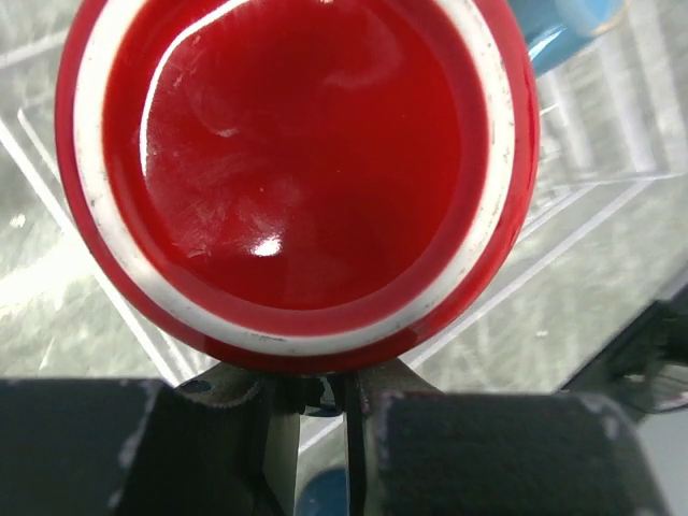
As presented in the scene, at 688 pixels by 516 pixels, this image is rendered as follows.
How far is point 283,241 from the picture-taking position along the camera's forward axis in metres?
0.086

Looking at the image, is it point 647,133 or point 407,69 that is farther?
point 647,133

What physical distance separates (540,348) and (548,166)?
20.6cm

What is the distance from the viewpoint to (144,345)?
0.328 m

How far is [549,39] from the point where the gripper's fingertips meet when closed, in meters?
0.255

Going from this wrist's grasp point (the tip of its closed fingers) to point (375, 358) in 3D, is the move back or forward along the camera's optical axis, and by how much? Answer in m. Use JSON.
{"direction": "back", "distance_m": 0.067}

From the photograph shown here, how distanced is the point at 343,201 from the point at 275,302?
24mm

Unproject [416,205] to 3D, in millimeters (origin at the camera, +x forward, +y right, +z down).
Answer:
(82, 14, -11)

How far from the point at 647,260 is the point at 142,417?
64.6 centimetres

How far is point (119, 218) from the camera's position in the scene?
8.0 centimetres

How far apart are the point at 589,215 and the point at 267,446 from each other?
53.7 cm

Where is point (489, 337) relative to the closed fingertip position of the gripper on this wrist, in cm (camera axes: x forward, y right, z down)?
(30.1, 16.4, 6.4)

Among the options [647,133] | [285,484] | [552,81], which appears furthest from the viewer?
[647,133]

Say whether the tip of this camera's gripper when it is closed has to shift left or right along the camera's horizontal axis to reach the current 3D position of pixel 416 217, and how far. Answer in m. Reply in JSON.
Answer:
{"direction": "right", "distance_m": 0.020}

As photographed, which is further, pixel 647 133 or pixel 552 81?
pixel 647 133

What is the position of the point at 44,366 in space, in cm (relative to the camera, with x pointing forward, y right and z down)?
(30.5, -21.8, 7.7)

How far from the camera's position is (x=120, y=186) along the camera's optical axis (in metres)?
0.081

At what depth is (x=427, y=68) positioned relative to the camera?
0.258 feet

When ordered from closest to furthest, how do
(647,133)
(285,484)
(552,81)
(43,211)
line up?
1. (285,484)
2. (43,211)
3. (552,81)
4. (647,133)

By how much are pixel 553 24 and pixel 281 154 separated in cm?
27.6

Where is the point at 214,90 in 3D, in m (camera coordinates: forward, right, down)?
(0.083, -0.025, -0.034)

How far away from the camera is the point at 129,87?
80 mm

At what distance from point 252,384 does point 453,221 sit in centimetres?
4.8

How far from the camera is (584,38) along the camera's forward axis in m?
0.275

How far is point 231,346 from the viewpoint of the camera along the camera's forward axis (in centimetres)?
8.1

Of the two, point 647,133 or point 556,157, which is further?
point 647,133

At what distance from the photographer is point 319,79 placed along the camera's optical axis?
8.2 cm
